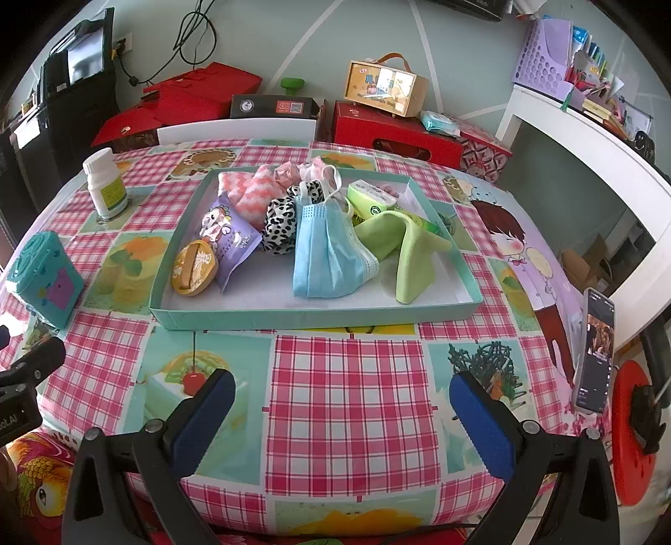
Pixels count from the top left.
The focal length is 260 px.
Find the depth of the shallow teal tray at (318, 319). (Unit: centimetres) 19.7 centimetres.
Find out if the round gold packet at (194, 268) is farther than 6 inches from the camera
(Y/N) Y.
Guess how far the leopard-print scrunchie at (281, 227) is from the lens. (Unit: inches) 8.1 inches.
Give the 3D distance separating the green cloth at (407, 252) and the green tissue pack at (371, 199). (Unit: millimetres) 63 millimetres.
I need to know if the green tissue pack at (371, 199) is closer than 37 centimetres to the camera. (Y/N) Y.
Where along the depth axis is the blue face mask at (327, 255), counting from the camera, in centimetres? 21.3 centimetres.
